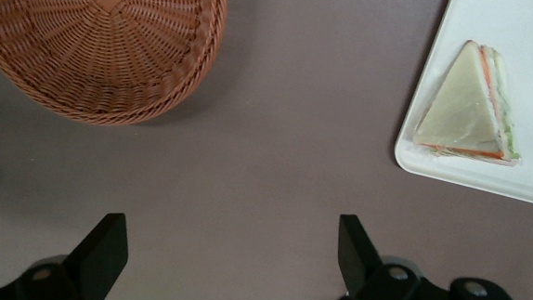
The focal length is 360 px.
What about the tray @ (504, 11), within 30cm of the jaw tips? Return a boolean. False
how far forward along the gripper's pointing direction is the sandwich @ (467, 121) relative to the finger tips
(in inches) 9.6
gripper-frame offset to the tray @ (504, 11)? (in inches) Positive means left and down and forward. [-12.0, -4.5, 11.3]
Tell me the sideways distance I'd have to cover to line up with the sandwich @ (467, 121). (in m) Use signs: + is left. -0.247
